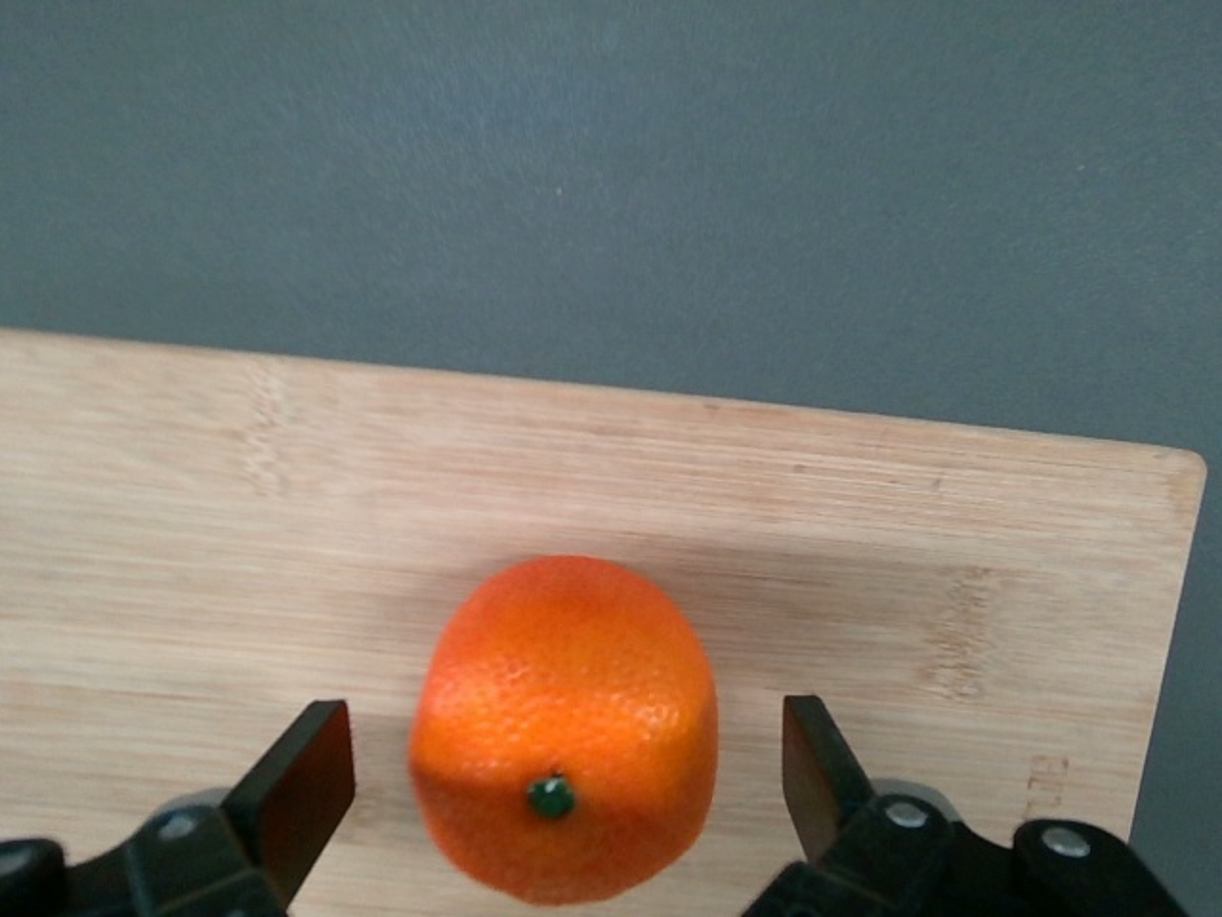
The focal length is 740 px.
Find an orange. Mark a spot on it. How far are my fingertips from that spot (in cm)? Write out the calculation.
Where the fingertips would meet: pixel (570, 746), depth ≈ 16.4 cm
Orange: pixel (562, 746), depth ≈ 13.2 cm
Ahead = object depth - fingertip depth = 13.2 - 16.4 = -3.2 cm
Right of the fingertips ≈ 0.1 cm
Down from the fingertips ≈ -1.2 cm
Distance = √(ahead² + right² + down²) = √((-3.2)² + 0.1² + (-1.2)²) = 3.4 cm
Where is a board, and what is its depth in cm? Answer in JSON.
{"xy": [243, 535], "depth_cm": 18.8}
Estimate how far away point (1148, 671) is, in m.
0.194
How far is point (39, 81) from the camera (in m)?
0.186
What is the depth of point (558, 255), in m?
0.192
